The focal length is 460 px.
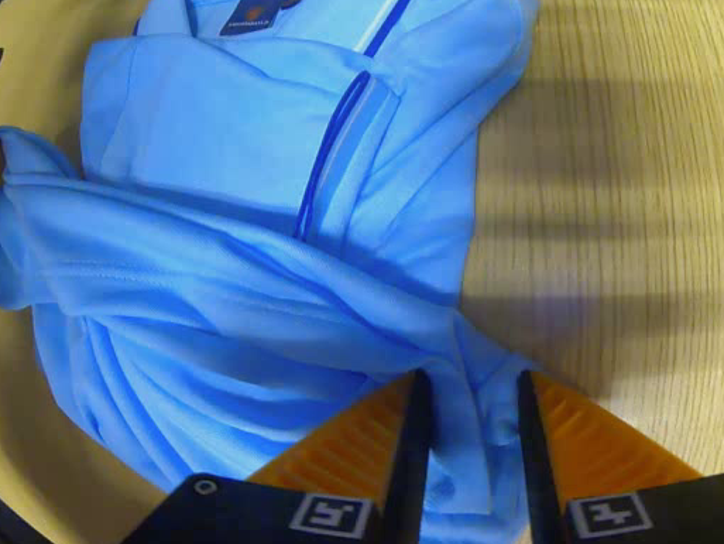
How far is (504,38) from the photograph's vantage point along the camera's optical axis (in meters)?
0.127

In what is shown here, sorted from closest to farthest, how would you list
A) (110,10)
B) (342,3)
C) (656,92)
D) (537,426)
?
(537,426), (656,92), (342,3), (110,10)

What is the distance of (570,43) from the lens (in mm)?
141

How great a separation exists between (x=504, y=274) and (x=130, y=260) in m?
0.147

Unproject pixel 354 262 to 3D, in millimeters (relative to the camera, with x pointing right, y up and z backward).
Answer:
(-3, 4, -160)

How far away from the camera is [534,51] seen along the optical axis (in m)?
0.147

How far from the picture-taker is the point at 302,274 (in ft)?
0.500

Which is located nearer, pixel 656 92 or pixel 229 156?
pixel 656 92

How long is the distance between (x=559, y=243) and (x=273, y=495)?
0.397ft

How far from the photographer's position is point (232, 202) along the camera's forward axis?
17.1 centimetres

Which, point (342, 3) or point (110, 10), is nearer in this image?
point (342, 3)

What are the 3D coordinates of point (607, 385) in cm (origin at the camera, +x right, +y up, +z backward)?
(7.8, -4.7, -13.1)

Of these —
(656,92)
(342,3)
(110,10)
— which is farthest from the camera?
(110,10)

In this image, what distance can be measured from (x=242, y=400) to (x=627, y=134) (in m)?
0.177

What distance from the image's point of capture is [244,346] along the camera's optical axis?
160mm

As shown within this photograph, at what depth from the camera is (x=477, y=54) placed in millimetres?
132

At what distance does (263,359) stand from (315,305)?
31 mm

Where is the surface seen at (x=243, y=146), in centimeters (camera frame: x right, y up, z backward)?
(-4.9, 5.4, -16.9)

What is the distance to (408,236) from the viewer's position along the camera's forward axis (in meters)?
0.156

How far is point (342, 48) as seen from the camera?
162 millimetres

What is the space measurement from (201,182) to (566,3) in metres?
0.177

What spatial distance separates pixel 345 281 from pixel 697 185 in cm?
12.8
